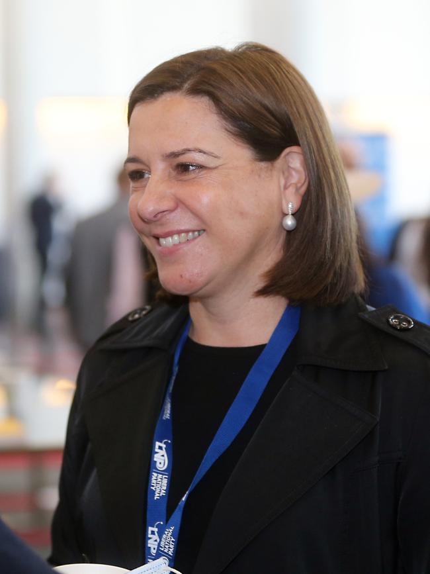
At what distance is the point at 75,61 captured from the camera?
9930mm

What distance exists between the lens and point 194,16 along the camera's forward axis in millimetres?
9648

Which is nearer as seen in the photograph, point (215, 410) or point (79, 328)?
point (215, 410)

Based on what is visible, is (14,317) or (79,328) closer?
(79,328)

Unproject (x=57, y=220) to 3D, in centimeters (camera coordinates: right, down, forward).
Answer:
(-208, -89, 1085)

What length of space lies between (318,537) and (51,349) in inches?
349

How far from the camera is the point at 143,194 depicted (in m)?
1.60

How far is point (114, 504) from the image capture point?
5.37 feet

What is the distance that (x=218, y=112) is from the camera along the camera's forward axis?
5.09ft

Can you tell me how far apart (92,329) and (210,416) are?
4.47 m

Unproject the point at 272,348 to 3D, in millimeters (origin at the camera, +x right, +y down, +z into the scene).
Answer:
(114, 123, 1634)

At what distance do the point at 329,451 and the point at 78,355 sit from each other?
8044 millimetres

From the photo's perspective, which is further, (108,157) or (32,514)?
(108,157)

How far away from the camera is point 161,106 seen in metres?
1.58

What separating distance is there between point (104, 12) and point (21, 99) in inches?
59.1

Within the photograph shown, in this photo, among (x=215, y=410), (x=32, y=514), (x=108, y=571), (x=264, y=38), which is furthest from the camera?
(x=264, y=38)

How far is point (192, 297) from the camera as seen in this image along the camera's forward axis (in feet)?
5.77

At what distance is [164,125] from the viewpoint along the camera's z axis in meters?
1.56

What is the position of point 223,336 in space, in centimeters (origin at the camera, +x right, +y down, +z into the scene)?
(2, 11, 173)

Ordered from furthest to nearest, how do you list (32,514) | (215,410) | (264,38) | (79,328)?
(264,38) > (79,328) > (32,514) > (215,410)

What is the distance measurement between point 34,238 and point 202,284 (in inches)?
371

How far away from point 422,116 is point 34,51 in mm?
4823

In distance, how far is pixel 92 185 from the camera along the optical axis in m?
11.2
